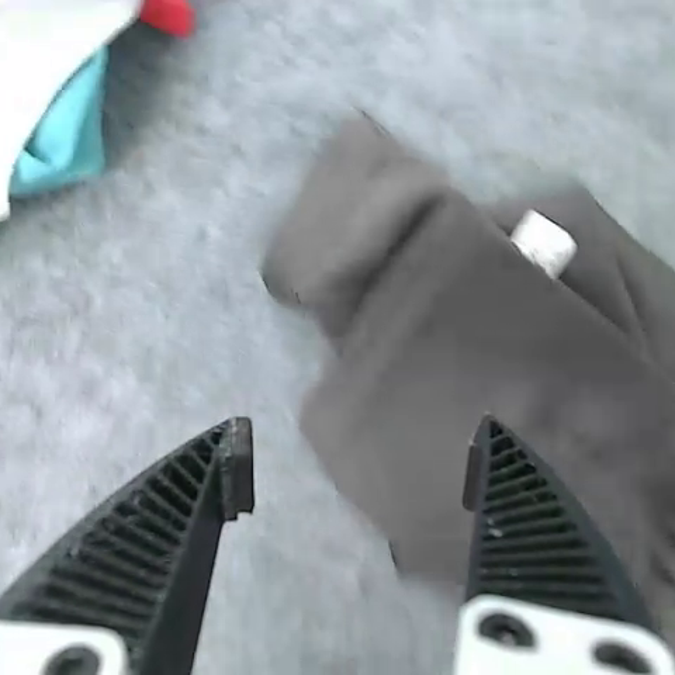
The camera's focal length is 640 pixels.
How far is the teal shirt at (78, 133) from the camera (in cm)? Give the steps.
Physical size: about 2.1 cm
Edge pixels: (45, 114), (105, 148)
Size in pixels = sqrt((105 - 45)^2 + (148 - 114)^2) = 69 px
Depth = focal length * physical size / size in pixels = 640 * 2.1 / 69 = 19.5 cm
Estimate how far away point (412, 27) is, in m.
0.21
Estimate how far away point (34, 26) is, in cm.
17.0
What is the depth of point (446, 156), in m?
0.22
